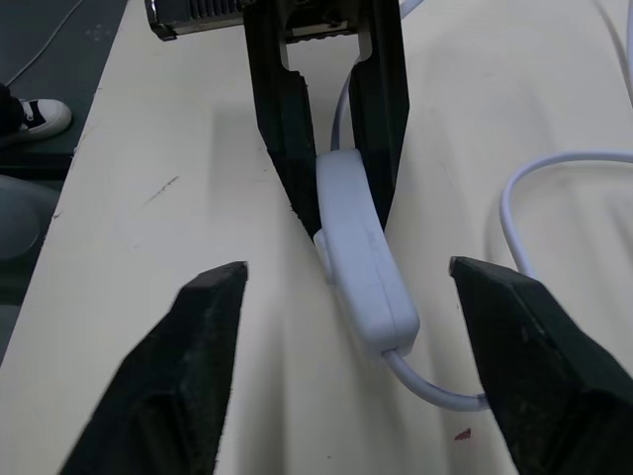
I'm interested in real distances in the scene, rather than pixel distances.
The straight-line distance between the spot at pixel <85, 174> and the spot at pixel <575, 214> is 23 centimetres.
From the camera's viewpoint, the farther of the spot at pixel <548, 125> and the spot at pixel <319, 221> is the spot at pixel <548, 125>.
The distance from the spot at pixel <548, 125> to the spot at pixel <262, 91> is 16 centimetres.
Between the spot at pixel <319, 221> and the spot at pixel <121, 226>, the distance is 10 centimetres.
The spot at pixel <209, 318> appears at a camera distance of 7 centimetres.
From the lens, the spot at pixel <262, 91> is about 12 centimetres away.
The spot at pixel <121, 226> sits 17 centimetres from the camera.
